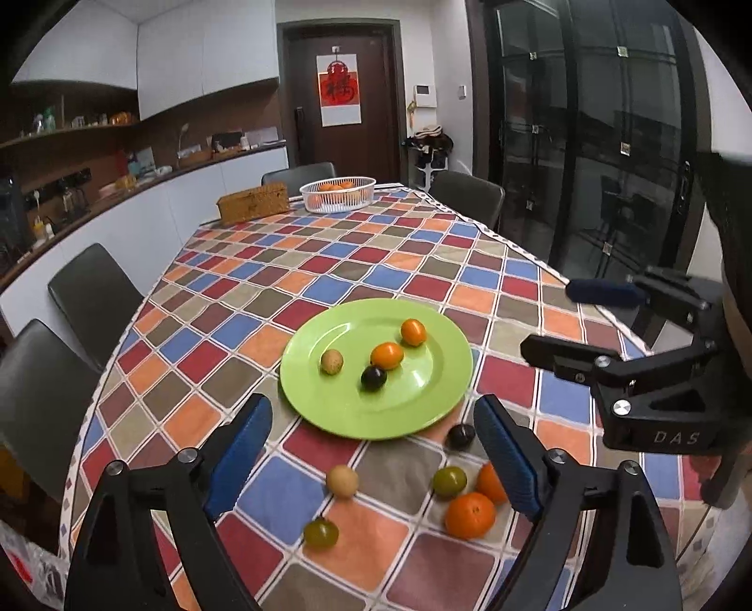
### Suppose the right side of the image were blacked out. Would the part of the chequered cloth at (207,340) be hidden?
No.

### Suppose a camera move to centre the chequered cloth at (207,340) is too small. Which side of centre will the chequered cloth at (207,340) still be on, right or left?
Left.

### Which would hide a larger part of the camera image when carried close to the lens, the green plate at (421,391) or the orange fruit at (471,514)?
The green plate.

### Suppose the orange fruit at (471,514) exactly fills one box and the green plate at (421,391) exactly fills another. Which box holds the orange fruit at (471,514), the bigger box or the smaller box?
The smaller box.

